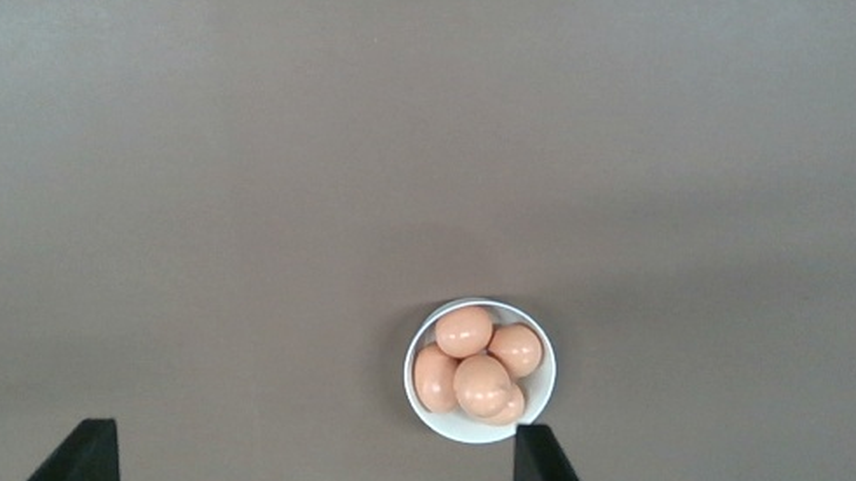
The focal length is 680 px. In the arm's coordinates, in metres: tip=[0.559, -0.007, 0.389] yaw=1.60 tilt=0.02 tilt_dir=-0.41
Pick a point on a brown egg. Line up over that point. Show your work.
Brown egg: pixel (434, 368)
Going straight down, the gripper lands at: (353, 200)
Gap right in the image ~ 0.062 m
Gap up in the image ~ -0.129 m
Image right, in the arm's axes = (cos(yaw), sin(yaw)) = (cos(1.60), sin(1.60)) = (-0.029, 1.000)
Image up, in the arm's axes = (-sin(yaw), cos(yaw)) = (-1.000, -0.029)
Move = gap right * image right + gap up * image up = 0.062 * (-0.029, 1.000) + (-0.129) * (-1.000, -0.029) = (0.127, 0.066) m
New position = tip + move = (0.559, -0.007) + (0.127, 0.066) = (0.686, 0.059) m
Distance to move = sqrt(0.127**2 + 0.066**2) = 0.143 m
Lined up before the move (within 0.02 m)? 0.143 >= 0.02, so no
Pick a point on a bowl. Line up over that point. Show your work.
Bowl: pixel (457, 424)
Going straight down, the gripper lands at: (353, 200)
Gap right in the image ~ 0.080 m
Gap up in the image ~ -0.177 m
Image right, in the arm's axes = (cos(yaw), sin(yaw)) = (cos(1.60), sin(1.60)) = (-0.029, 1.000)
Image up, in the arm's axes = (-sin(yaw), cos(yaw)) = (-1.000, -0.029)
Move = gap right * image right + gap up * image up = 0.080 * (-0.029, 1.000) + (-0.177) * (-1.000, -0.029) = (0.175, 0.085) m
New position = tip + move = (0.559, -0.007) + (0.175, 0.085) = (0.734, 0.078) m
Distance to move = sqrt(0.175**2 + 0.085**2) = 0.195 m
Lined up before the move (within 0.02 m)? 0.195 >= 0.02, so no
